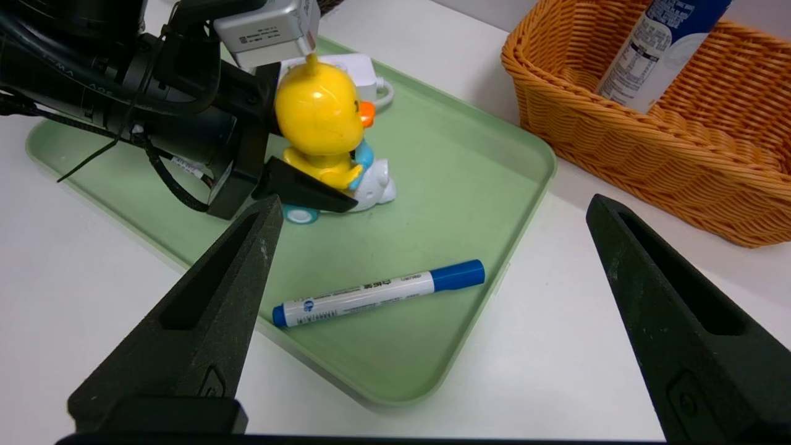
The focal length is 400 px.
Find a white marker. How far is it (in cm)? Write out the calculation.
Location: (376, 292)
Opposite edges: (273, 318), (484, 270)
Size in the image = sqrt((484 - 273)^2 + (318 - 270)^2) = 216 px
True size ≈ 14.5 cm
Depth = focal length * true size / size in the image = 400 * 14.5 / 216 = 26.9 cm
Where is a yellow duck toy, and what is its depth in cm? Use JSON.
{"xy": [318, 117], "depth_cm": 23.1}
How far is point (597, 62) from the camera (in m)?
0.42
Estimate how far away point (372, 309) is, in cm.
27.5
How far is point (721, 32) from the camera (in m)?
0.36
